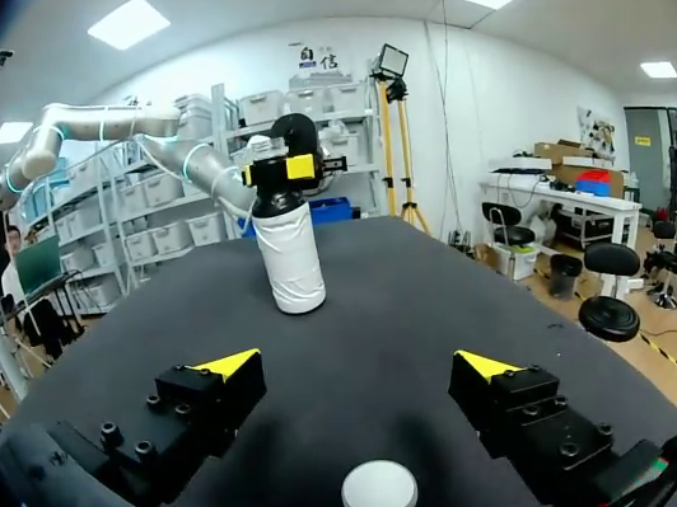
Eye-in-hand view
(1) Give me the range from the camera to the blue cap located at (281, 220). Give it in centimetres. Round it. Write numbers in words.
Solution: No blue cap in view
